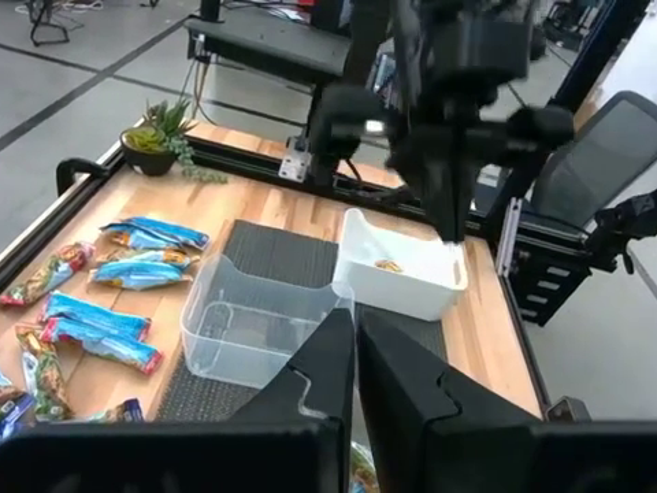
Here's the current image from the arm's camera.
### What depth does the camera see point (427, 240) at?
76.9 cm

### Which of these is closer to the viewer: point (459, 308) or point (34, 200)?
point (459, 308)

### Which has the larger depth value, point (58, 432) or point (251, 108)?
point (251, 108)

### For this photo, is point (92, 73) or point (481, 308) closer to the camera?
point (481, 308)

